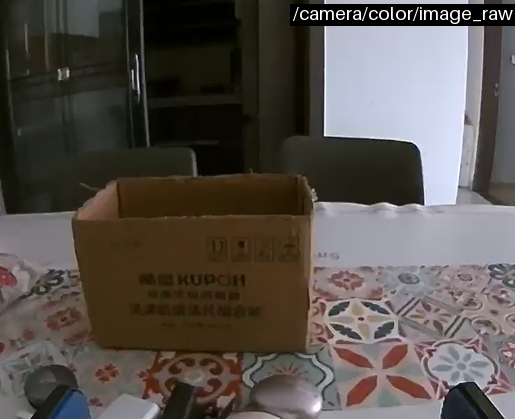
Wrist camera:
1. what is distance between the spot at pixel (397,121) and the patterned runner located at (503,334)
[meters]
1.34
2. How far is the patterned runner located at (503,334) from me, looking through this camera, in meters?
0.44
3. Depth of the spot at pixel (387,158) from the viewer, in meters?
1.05
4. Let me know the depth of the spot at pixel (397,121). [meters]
1.65
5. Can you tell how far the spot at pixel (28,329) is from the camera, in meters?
0.47
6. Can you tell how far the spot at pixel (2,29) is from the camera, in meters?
1.62
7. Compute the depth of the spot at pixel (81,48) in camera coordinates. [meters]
1.68
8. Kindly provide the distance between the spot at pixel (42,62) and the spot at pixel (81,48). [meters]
0.20
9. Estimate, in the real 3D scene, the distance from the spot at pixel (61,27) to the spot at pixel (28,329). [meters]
1.61
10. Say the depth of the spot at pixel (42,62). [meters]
1.69
